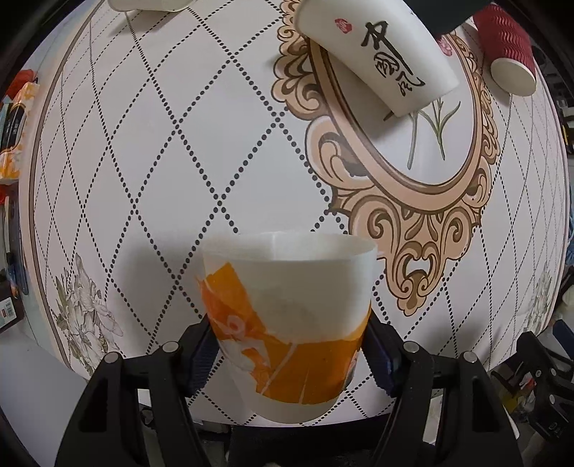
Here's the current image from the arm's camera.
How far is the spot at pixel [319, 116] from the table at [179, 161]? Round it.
9 cm
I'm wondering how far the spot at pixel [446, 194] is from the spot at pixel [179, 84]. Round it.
21 cm
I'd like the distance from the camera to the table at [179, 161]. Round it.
12 cm
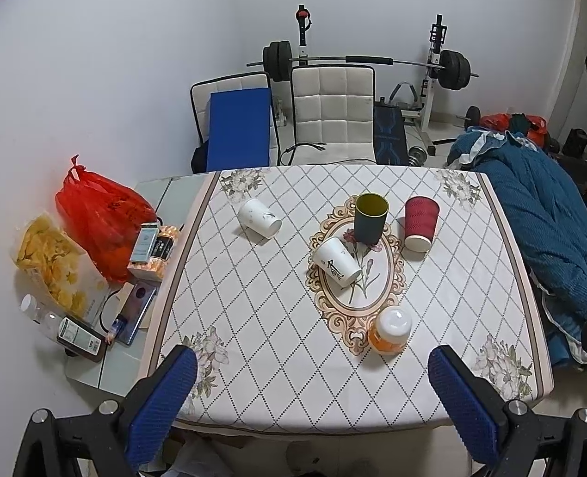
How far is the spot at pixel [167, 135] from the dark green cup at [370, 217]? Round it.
98 cm
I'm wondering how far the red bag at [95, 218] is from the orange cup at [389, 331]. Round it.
70 cm
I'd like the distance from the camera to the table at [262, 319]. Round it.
56 cm
